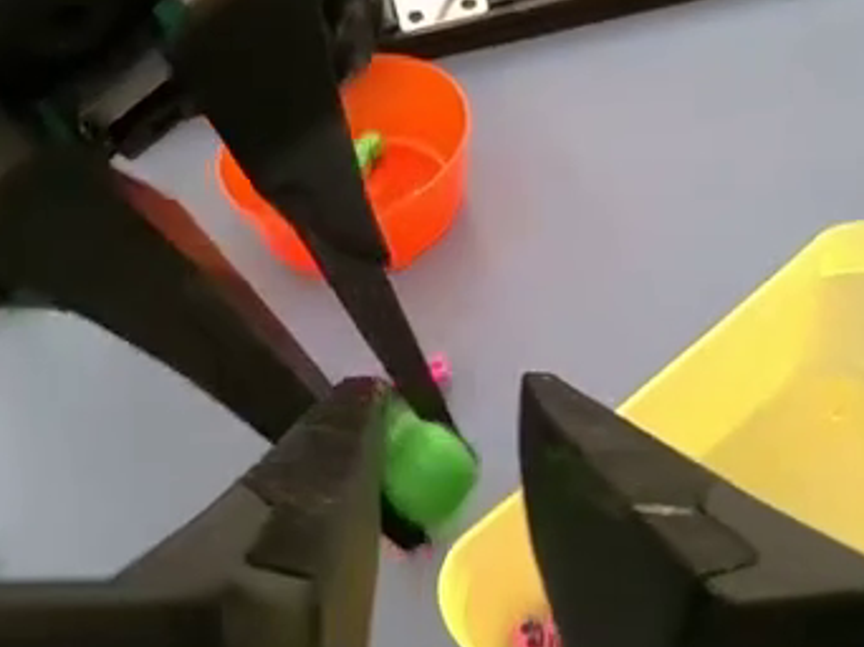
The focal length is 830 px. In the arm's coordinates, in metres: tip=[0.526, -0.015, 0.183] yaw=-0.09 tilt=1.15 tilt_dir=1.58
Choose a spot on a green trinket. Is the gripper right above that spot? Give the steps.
Green trinket: pixel (423, 476)
Going straight down, the gripper lands at: (460, 481)
Offset right in the picture ≈ -0.005 m
Offset up in the picture ≈ 0.002 m
Picture right, in the arm's axes = (cos(yaw), sin(yaw)) = (cos(-0.09), sin(-0.09)) = (0.996, -0.090)
Picture up, in the arm's axes = (-sin(yaw), cos(yaw)) = (0.090, 0.996)
Move = offset right · picture right + offset up · picture up = -0.005 · (0.996, -0.090) + 0.002 · (0.090, 0.996) = (-0.005, 0.002) m
New position = tip + move = (0.526, -0.015) + (-0.005, 0.002) = (0.521, -0.013) m
Distance to move = √((-0.005)² + 0.002²) = 0.005 m
Lined up (within 0.02 m)? 0.005 < 0.02, so yes
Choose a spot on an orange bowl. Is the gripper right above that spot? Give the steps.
Orange bowl: pixel (423, 216)
Going straight down, the gripper lands at: (460, 481)
Offset right in the picture ≈ -0.019 m
Offset up in the picture ≈ 0.210 m
Picture right, in the arm's axes = (cos(yaw), sin(yaw)) = (cos(-0.09), sin(-0.09)) = (0.996, -0.090)
Picture up, in the arm's axes = (-sin(yaw), cos(yaw)) = (0.090, 0.996)
Move = offset right · picture right + offset up · picture up = -0.019 · (0.996, -0.090) + 0.210 · (0.090, 0.996) = (0.000, 0.211) m
New position = tip + move = (0.526, -0.015) + (0.000, 0.211) = (0.526, 0.196) m
Distance to move = √(0.000² + 0.211²) = 0.211 m
Lined up (within 0.02 m)? 0.211 ≥ 0.02, so no
